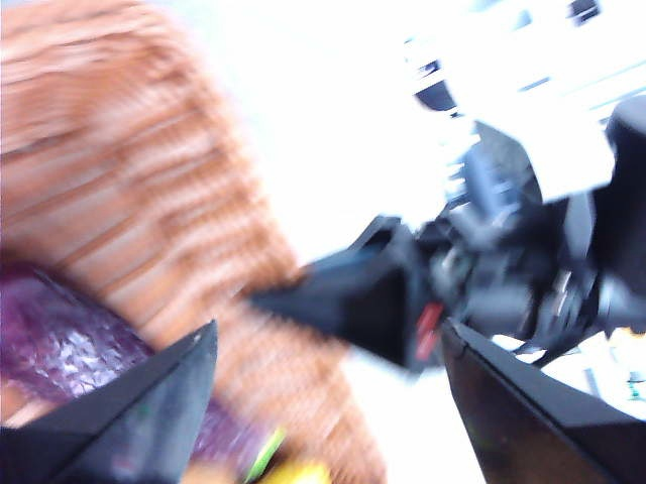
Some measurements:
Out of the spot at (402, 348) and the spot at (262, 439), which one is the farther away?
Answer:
the spot at (402, 348)
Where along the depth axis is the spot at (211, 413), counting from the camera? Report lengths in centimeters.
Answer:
8.2 cm
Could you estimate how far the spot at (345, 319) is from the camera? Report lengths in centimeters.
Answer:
19.8 cm
